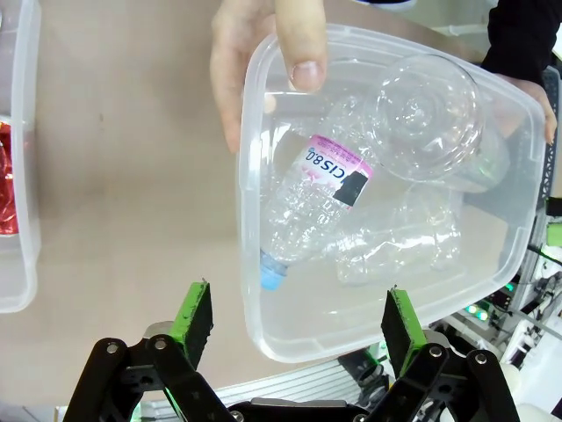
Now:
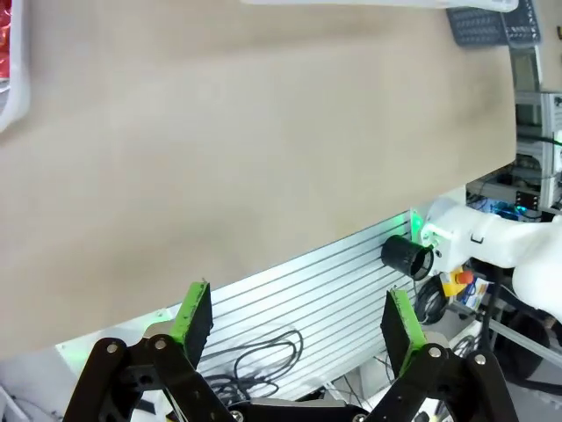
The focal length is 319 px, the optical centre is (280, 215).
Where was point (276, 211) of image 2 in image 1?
[248, 351]
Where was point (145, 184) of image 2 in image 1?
[142, 324]
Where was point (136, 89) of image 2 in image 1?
[142, 251]
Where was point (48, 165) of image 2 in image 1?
[58, 296]
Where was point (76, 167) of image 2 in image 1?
[84, 303]
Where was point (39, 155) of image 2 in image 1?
[50, 286]
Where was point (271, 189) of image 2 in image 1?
[248, 336]
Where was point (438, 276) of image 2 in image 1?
[387, 375]
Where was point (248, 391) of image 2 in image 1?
out of view
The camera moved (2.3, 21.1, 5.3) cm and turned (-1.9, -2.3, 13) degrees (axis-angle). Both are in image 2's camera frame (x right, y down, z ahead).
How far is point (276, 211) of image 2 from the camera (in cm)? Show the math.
Same point in image 1: (248, 351)
Lens distortion: too large to triangulate
Estimated depth ≈ 43.2 cm
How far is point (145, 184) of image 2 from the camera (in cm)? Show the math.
Same point in image 1: (142, 324)
Lens distortion: too large to triangulate
Estimated depth ≈ 35.1 cm
